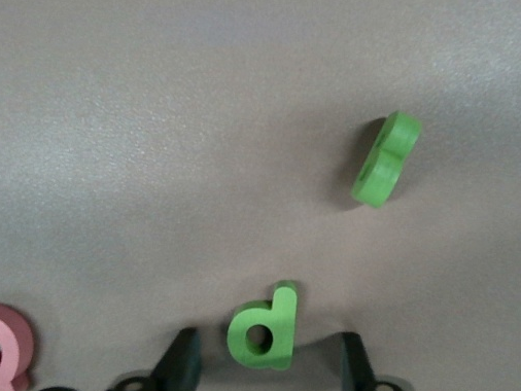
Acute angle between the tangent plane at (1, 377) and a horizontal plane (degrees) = 1°
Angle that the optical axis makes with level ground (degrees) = 81°
